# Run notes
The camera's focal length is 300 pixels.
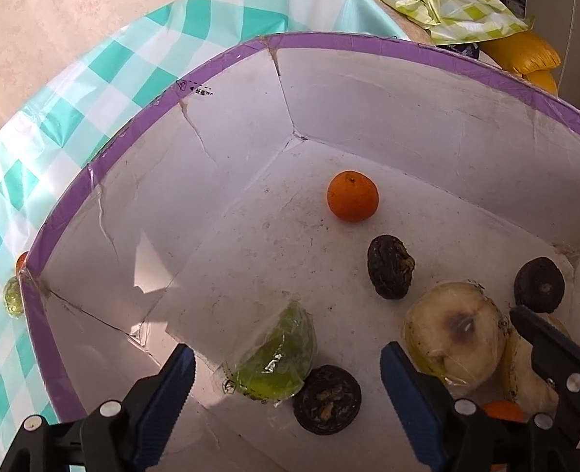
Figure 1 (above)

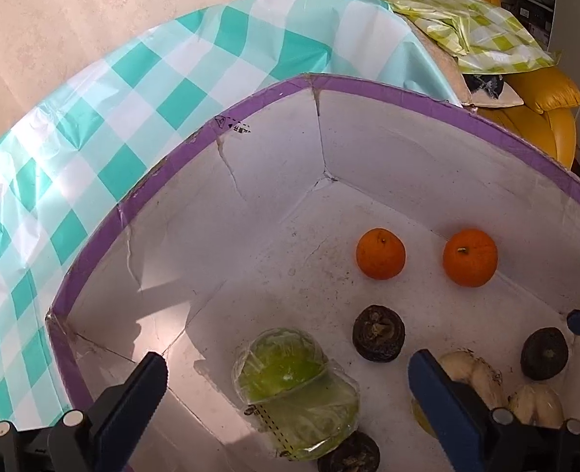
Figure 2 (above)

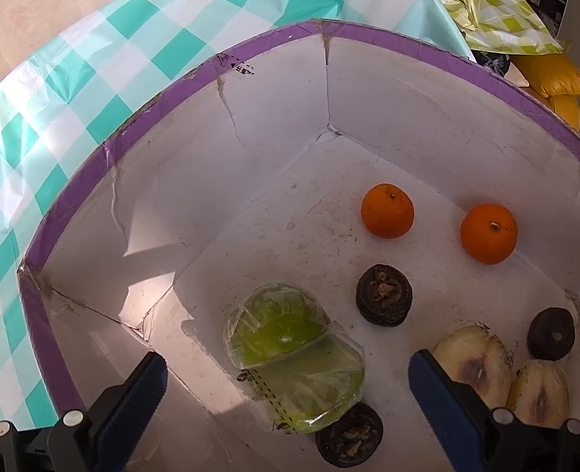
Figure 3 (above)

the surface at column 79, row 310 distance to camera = 0.13 meters.
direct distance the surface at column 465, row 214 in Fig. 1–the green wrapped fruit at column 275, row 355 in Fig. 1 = 0.18 meters.
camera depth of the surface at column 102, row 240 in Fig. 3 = 0.15 meters.
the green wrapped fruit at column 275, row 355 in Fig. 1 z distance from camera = 0.13 meters.
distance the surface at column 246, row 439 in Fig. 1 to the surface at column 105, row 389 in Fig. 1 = 0.09 meters.
